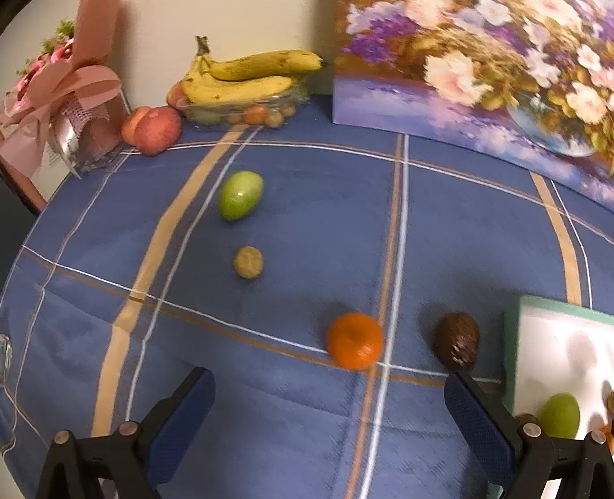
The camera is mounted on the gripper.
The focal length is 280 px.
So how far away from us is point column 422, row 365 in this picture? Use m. about 0.173 m
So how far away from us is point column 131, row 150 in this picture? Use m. about 0.385 m
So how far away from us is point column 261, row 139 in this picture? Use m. about 0.336 m
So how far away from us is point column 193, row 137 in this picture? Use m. about 0.367 m
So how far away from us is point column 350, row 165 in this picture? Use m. about 0.290 m
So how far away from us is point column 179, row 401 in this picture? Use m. about 0.075 m
